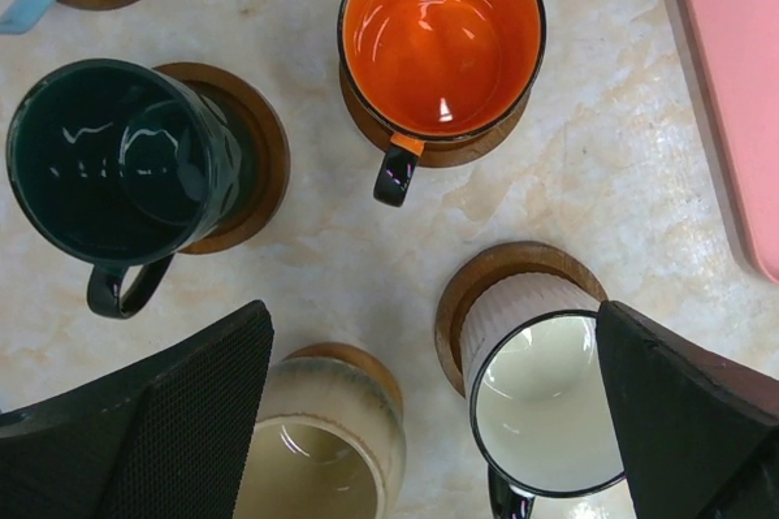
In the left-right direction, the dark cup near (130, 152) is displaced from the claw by 16.9 centimeters to the left.
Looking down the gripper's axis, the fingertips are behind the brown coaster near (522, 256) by 12.9 centimeters.
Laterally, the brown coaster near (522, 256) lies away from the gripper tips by 5.3 centimeters to the right.
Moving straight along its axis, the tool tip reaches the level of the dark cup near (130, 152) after 15.7 centimeters.
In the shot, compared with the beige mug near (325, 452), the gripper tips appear higher.
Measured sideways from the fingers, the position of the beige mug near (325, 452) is 6.6 centimeters to the left.
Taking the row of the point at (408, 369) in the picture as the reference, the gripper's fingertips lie above it.
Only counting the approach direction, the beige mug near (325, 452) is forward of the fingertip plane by 4.3 centimeters.
